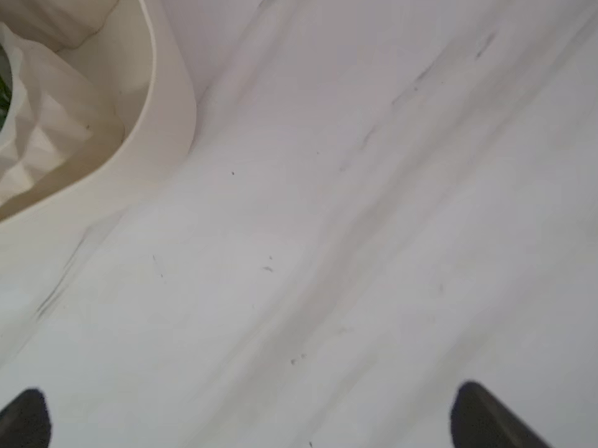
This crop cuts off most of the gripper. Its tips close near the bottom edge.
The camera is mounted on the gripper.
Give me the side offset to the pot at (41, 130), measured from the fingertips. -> Approximately 98 millimeters left.
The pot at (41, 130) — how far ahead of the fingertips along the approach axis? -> Approximately 126 millimeters.
